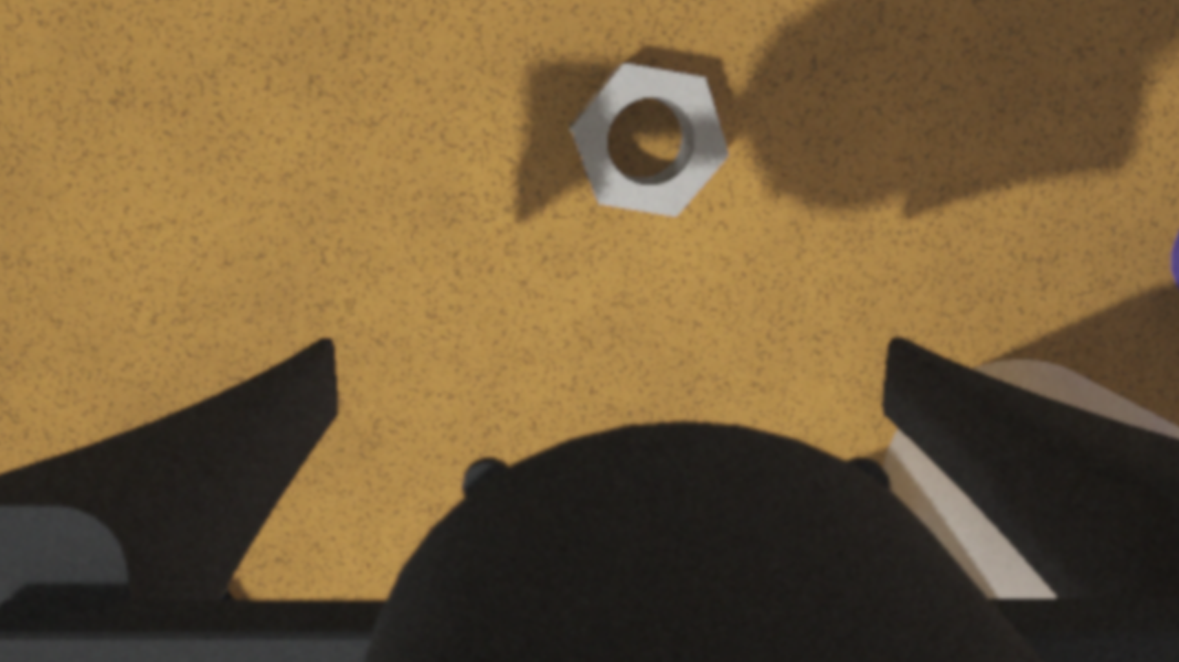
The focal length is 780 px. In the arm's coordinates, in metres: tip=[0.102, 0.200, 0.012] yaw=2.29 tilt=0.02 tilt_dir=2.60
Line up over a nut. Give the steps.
Nut: pixel (689, 157)
Spot straight below the gripper: (585, 273)
Gap right in the picture ≈ 0.028 m
Gap up in the picture ≈ 0.038 m
Picture right, in the arm's axes = (cos(yaw), sin(yaw)) = (cos(2.29), sin(2.29)) = (-0.659, 0.752)
Picture up, in the arm's axes = (-sin(yaw), cos(yaw)) = (-0.752, -0.659)
Move = gap right × picture right + gap up × picture up = 0.028 × (-0.659, 0.752) + 0.038 × (-0.752, -0.659) = (-0.047, -0.004) m
Target = tip + move = (0.102, 0.200) + (-0.047, -0.004) = (0.055, 0.196) m
Length of the move = √((-0.047)² + (-0.004)²) = 0.047 m
Lined up before moving (within 0.02 m)? 0.047 ≥ 0.02, so no
